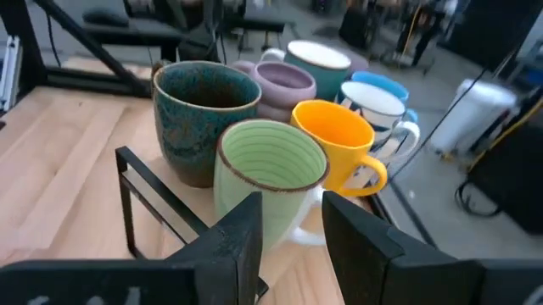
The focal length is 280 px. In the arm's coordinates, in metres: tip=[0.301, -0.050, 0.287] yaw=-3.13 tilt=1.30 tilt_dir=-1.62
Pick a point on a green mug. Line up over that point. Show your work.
Green mug: pixel (271, 165)
Where the gripper would land: below the picture
Error right in the picture ≈ 0.006 m
Error up in the picture ≈ 0.112 m
Picture right, in the arm's axes = (cos(yaw), sin(yaw)) = (cos(-3.13), sin(-3.13)) = (-1.000, -0.012)
Picture up, in the arm's axes = (-sin(yaw), cos(yaw)) = (0.012, -1.000)
Move = error right × picture right + error up × picture up = 0.006 × (-1.000, -0.012) + 0.112 × (0.012, -1.000) = (-0.005, -0.112) m
Target = tip + move = (0.301, -0.050) + (-0.005, -0.112) = (0.296, -0.162) m
Length of the move = √((-0.005)² + (-0.112)²) = 0.112 m
Already lined up (within 0.02 m)? 0.112 ≥ 0.02, so no
